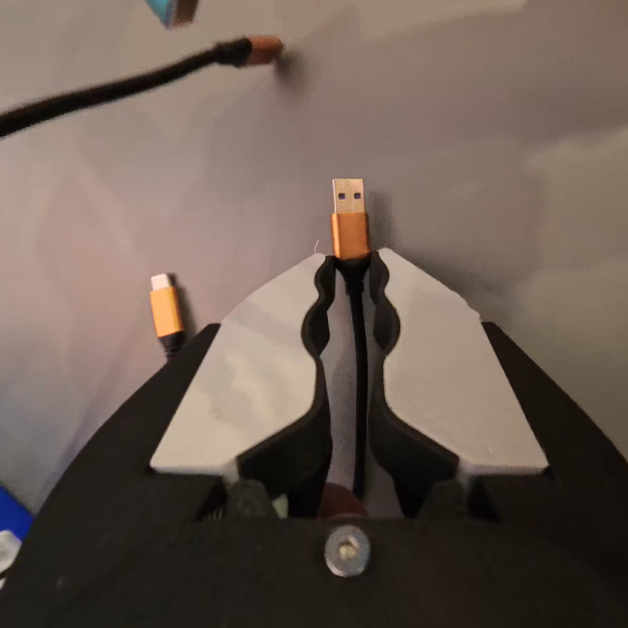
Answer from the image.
Q: Is the loose orange-sleeved small plug at pixel (165,311) set back farther from the camera than the usb-a plug at pixel (349,216)?
(1) No
(2) Yes
A: (2) Yes
Q: Between the point at (279,68) and the point at (603,298), what's closest to the camera?
(1) the point at (279,68)
(2) the point at (603,298)
A: (2) the point at (603,298)
Q: The point at (371,455) and the grey counter at pixel (534,176): which one is nearer to the camera?
(1) the point at (371,455)
(2) the grey counter at pixel (534,176)
A: (2) the grey counter at pixel (534,176)
Q: Which one is farther, camera-wise: the point at (12,145) or the point at (371,68)?
(1) the point at (12,145)
(2) the point at (371,68)
A: (1) the point at (12,145)
